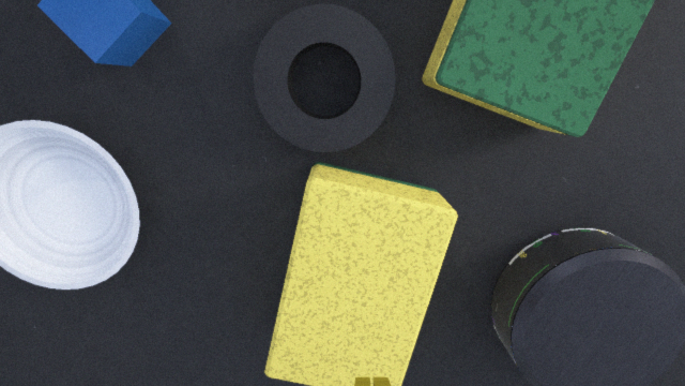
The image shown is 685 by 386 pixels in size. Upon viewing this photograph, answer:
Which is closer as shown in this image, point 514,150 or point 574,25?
point 574,25

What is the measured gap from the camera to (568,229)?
0.201m

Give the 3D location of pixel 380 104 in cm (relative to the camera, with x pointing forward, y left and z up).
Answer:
(17.1, -1.7, 3.9)

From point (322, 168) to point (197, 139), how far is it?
0.216 feet

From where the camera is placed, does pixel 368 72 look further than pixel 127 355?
No

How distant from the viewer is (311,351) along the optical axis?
0.182 metres

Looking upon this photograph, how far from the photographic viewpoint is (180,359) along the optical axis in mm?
228

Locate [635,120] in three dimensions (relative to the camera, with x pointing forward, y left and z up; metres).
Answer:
(0.192, -0.144, 0.036)

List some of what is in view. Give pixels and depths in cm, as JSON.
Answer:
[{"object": "bowl", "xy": [62, 207], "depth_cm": 19.9}, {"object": "can", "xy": [589, 311], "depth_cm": 18.1}, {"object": "sponge", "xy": [358, 278], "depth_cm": 17.3}, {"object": "block", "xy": [108, 27], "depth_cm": 15.4}]

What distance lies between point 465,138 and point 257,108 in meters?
0.104

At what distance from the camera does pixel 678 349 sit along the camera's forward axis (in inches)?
7.33

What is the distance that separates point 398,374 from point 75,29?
0.203 meters

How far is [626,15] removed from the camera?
149mm

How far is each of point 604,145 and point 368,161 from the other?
118mm

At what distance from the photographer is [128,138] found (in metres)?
0.194

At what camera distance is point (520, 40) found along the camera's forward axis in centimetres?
15.1

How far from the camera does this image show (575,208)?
0.670 ft

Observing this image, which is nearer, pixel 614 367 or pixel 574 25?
pixel 574 25
